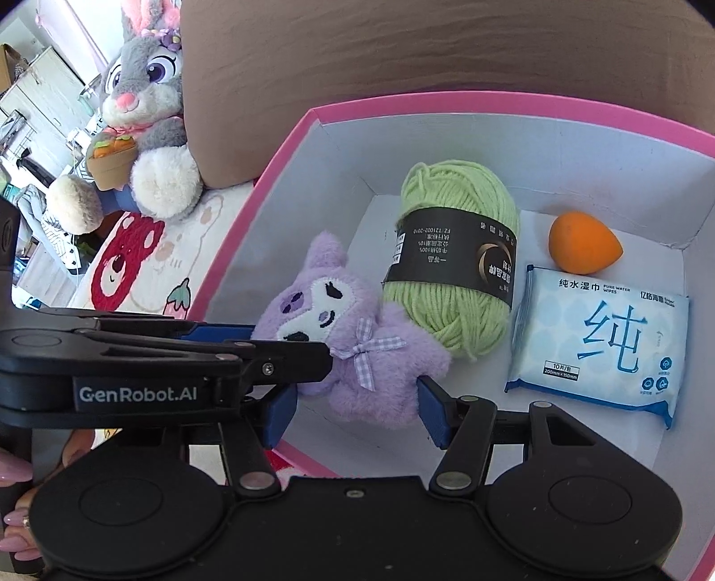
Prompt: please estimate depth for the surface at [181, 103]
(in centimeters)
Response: 42.6 cm

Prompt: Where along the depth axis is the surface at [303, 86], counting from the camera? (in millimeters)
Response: 243 mm

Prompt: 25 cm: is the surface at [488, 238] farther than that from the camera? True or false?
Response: false

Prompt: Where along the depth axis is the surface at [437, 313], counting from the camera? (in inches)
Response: 6.5 in

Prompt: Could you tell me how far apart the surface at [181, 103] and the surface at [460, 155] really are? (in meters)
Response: 0.491 m

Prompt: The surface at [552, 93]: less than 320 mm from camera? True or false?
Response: true

